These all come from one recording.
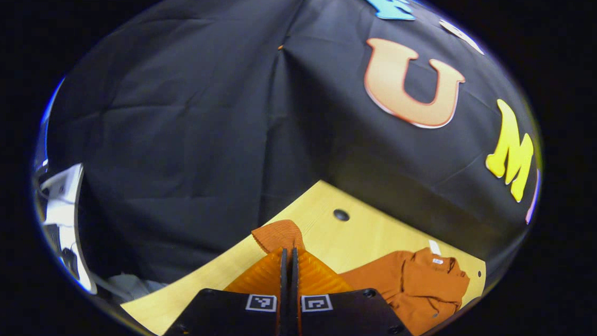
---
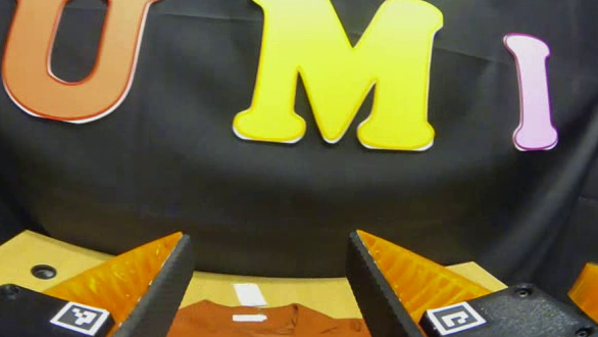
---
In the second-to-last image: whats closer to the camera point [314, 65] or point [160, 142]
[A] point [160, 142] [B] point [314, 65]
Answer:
A
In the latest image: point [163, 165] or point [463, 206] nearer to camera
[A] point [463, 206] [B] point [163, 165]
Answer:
B
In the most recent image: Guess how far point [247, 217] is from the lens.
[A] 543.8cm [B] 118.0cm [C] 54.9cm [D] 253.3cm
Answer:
C
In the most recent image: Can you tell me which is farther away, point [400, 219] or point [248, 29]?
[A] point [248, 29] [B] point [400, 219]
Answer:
B
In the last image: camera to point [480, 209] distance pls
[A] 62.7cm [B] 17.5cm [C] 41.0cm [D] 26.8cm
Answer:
A
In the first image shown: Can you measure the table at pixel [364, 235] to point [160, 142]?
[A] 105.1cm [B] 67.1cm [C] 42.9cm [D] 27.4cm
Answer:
B
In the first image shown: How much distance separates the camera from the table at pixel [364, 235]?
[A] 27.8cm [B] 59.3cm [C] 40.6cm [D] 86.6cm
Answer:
C
